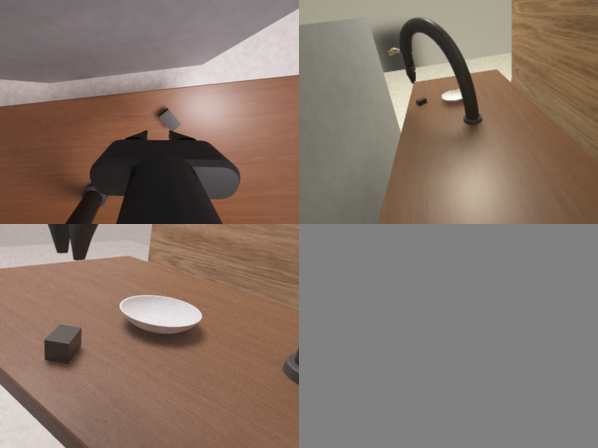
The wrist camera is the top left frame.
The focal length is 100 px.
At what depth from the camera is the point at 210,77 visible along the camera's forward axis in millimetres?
1096

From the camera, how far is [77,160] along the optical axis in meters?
0.369

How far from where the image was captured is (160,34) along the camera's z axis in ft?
1.378

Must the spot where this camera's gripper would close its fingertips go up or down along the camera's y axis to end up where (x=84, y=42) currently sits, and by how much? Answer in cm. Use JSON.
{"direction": "up", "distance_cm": 31.6}

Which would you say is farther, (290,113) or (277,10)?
(277,10)

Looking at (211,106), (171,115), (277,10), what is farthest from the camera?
(277,10)

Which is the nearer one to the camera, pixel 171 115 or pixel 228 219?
pixel 171 115

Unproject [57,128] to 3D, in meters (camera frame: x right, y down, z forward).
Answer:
(-0.306, 0.054, 0.349)

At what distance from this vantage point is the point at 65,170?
37.9 centimetres

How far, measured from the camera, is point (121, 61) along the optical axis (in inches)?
27.61

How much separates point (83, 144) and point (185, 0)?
517 millimetres

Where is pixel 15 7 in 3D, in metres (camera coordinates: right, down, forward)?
(-0.311, -0.242, 0.244)

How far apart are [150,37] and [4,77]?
1167 mm

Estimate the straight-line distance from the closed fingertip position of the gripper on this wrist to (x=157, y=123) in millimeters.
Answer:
154

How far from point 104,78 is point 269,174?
52.78 inches

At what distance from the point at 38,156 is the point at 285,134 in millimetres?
808

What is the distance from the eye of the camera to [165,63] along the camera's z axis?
86.5 centimetres

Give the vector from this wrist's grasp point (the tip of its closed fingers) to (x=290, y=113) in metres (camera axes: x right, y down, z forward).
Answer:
(0.386, -0.032, 0.125)

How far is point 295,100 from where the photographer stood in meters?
0.291

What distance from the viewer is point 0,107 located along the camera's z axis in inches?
13.70

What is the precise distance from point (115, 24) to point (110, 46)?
0.158 m

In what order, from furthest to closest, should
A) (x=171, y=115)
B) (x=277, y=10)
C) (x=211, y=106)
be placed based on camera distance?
(x=277, y=10)
(x=211, y=106)
(x=171, y=115)

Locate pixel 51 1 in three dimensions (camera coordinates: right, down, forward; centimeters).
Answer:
(-22.1, -25.0, 23.8)

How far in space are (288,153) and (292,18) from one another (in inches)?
57.91

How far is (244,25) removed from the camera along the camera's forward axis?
41.9cm
